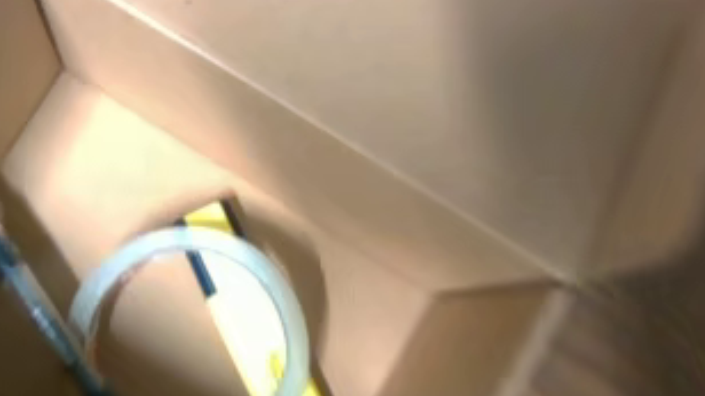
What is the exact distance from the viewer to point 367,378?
0.306 metres

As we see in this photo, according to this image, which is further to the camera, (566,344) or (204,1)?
(566,344)

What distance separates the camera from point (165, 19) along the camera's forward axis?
210 millimetres

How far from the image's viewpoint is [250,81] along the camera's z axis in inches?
8.47

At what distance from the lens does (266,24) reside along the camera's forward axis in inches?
8.65

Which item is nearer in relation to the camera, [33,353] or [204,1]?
[204,1]

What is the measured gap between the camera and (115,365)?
0.917 feet

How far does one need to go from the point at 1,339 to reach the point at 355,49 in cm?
17.4

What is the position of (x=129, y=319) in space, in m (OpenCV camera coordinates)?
(-0.089, 0.048, 0.284)

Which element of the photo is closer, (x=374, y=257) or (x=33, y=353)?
(x=33, y=353)

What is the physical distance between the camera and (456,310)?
286mm

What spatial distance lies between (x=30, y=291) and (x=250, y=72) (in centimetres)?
12.4

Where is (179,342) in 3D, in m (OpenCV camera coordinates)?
(-0.069, 0.057, 0.287)

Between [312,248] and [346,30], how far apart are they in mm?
109

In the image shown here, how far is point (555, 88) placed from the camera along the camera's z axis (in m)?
0.241

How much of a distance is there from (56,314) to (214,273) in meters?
0.062

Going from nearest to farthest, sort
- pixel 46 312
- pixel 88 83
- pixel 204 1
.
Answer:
pixel 204 1, pixel 46 312, pixel 88 83

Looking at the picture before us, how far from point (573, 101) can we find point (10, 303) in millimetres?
214

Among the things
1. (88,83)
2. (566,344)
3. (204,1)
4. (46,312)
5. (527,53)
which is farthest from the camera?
(566,344)

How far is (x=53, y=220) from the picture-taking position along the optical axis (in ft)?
0.931

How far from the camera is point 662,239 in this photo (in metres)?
0.210

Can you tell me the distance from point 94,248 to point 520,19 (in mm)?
175

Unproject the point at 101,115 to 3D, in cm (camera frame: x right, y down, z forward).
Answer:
(-10.2, -3.4, 29.6)
